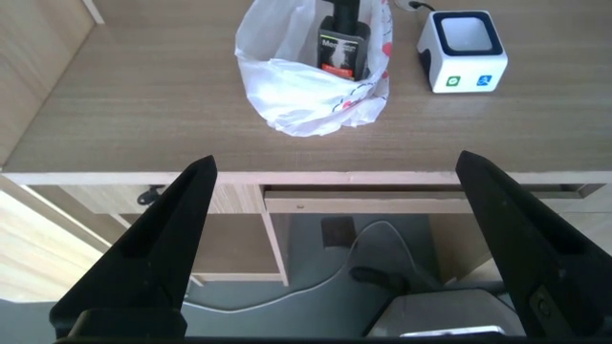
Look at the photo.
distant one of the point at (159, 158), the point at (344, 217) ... the point at (344, 217)
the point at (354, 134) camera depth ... 433 mm
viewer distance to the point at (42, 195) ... 462 mm
